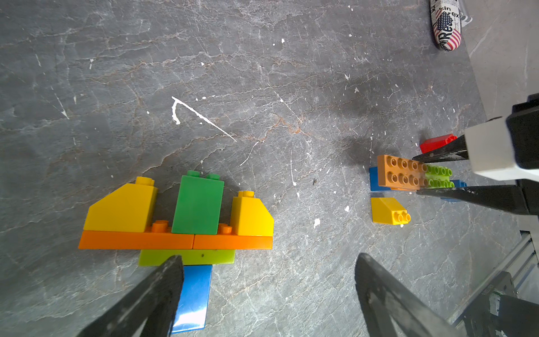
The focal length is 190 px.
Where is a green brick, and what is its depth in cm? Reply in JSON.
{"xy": [197, 212], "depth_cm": 13.7}
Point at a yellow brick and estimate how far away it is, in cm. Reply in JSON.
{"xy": [122, 212], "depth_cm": 11.9}
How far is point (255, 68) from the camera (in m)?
0.215
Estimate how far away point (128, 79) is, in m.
0.160
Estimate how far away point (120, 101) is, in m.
0.155
